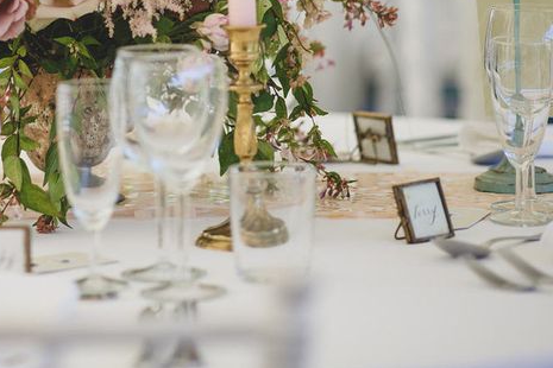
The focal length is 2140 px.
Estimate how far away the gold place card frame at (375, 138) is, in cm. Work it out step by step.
Endpoints: (375, 112), (375, 164)
Actual size ~ 5.8 cm
Apparent size = 164 - 112 = 52 px
Distance from the camera = focal length * actual size / apparent size = 2140 * 5.8 / 52 = 238.7 cm
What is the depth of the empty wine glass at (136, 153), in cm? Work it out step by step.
Endpoints: (151, 45), (160, 283)
Actual size ~ 20.5 cm
Apparent size = sqrt((160 - 151)**2 + (283 - 45)**2) = 238 px
Distance from the camera = focal length * actual size / apparent size = 2140 * 20.5 / 238 = 184.3 cm
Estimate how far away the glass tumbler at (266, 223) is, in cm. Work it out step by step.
Endpoints: (270, 161), (270, 282)
Actual size ~ 10.3 cm
Apparent size = 282 - 161 = 121 px
Distance from the camera = focal length * actual size / apparent size = 2140 * 10.3 / 121 = 182.2 cm
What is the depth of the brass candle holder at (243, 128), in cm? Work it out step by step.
Endpoints: (252, 26), (217, 250)
Actual size ~ 20.4 cm
Apparent size = sqrt((252 - 217)**2 + (250 - 26)**2) = 227 px
Distance from the camera = focal length * actual size / apparent size = 2140 * 20.4 / 227 = 192.3 cm
